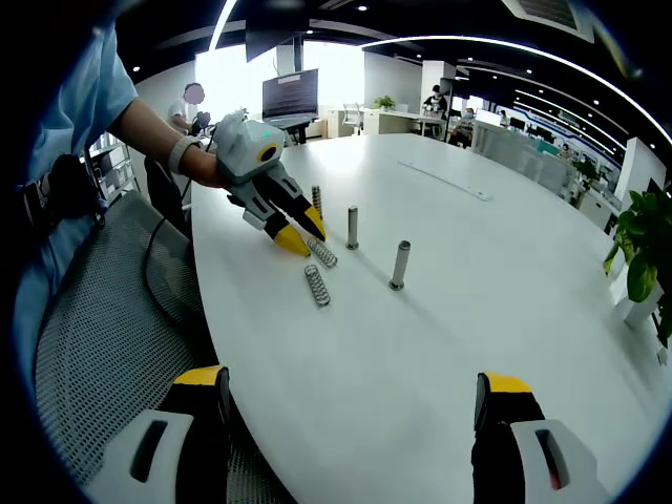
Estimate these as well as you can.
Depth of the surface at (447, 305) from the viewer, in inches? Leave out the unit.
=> 9
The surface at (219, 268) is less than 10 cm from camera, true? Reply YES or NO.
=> NO.
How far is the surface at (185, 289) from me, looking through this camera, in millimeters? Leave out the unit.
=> 254
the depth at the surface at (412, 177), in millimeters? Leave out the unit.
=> 508
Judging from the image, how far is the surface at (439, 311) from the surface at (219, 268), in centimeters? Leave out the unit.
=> 28
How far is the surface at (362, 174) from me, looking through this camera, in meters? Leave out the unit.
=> 0.51
